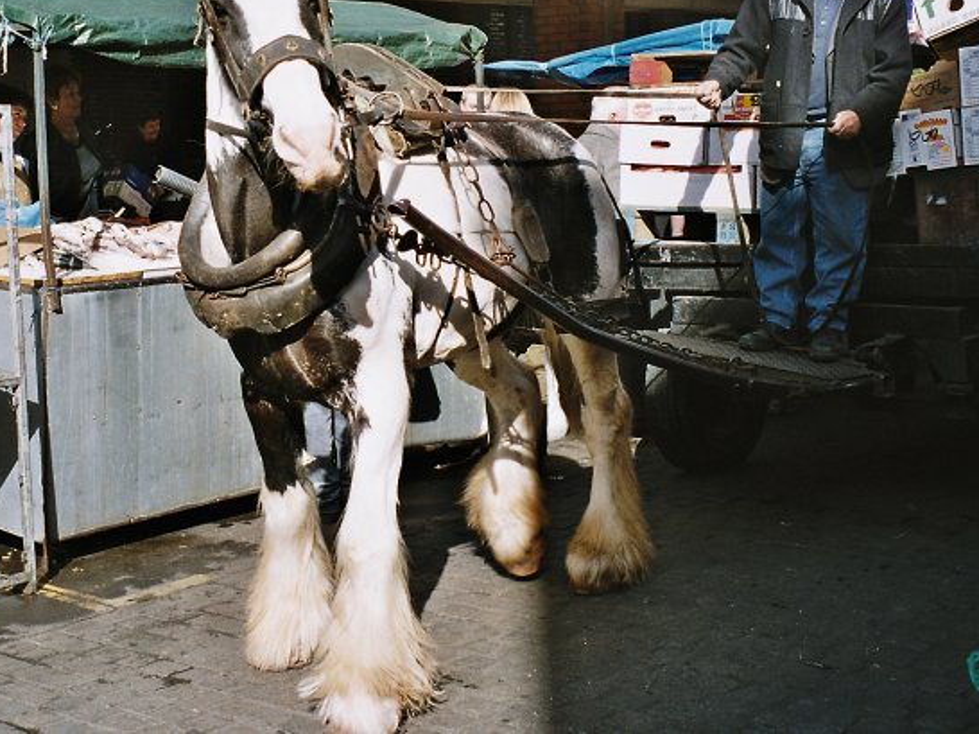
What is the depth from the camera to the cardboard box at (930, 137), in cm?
631.2
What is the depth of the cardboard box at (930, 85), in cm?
639.6
